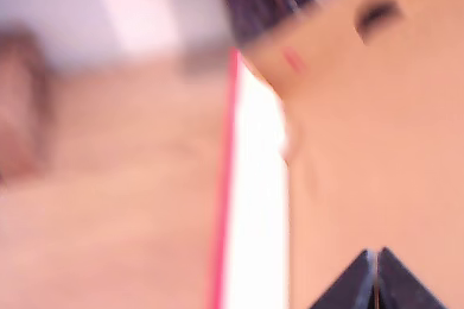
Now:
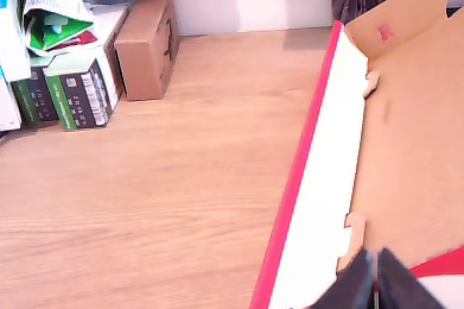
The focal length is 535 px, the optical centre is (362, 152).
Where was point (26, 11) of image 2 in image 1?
out of view
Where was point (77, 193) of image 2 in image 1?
out of view
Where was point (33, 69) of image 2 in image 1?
out of view
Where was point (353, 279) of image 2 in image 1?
on the gripper
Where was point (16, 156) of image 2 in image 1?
out of view
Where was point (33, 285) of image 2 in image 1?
out of view
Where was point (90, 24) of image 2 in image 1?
out of view
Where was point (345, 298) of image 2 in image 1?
on the gripper
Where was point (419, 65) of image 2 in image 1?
[337, 106]
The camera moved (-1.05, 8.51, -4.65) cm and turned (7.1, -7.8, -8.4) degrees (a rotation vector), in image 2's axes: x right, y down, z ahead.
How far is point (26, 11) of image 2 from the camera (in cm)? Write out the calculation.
Same point in image 1: out of view, so can't triangulate
Estimated depth ≈ 41.6 cm
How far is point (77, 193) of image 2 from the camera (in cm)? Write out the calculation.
Same point in image 1: out of view, so can't triangulate
Estimated depth ≈ 36.6 cm
